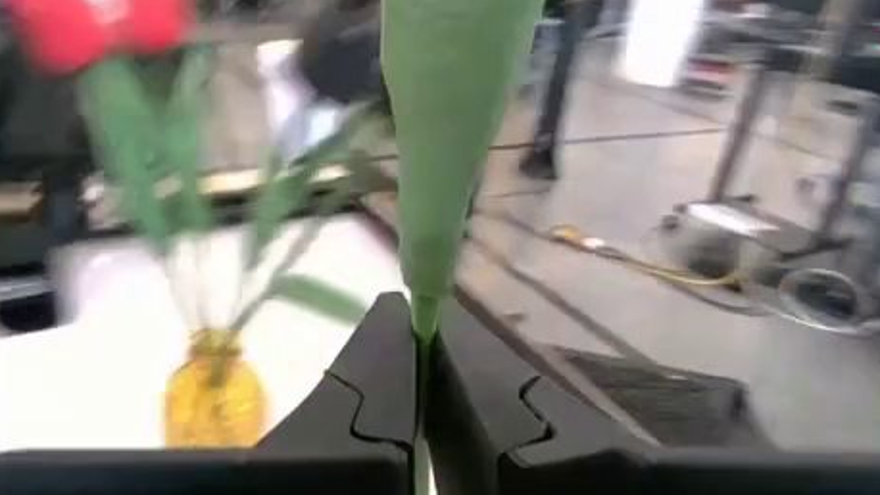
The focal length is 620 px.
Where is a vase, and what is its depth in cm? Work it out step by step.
Location: (216, 388)
Opposite edges: (168, 388), (262, 388)
Size in the image = 262 − 168 = 94 px
True size ≈ 5.6 cm
Distance = focal length × true size ÷ size in the image = 620 × 5.6 ÷ 94 = 36.9 cm
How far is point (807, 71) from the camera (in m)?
2.544
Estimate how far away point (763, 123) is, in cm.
302.8
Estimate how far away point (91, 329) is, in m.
0.565
